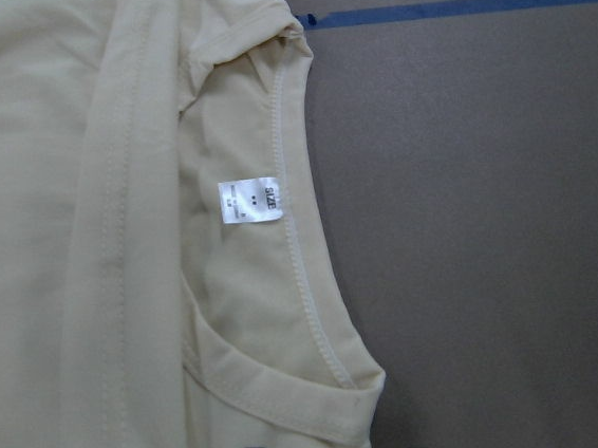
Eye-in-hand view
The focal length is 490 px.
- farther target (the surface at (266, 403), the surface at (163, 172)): The surface at (163, 172)
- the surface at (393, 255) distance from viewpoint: 8.0 inches
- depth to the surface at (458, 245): 8.0 inches
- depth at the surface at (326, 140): 8.8 inches
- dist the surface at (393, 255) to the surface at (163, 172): 4.1 inches
